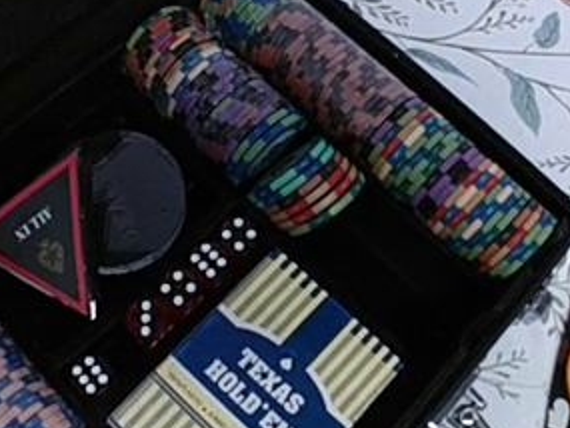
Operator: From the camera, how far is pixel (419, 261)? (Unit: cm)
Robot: I'd say 27.8 cm.
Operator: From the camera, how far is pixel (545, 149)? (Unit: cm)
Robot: I'd say 31.9 cm.
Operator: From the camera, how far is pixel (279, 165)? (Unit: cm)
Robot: I'd say 26.1 cm.
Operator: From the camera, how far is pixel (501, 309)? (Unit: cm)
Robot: I'd say 24.9 cm.
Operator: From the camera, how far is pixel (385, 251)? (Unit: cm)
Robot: I'd say 28.2 cm.
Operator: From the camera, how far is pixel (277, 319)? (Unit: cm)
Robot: I'd say 24.8 cm.
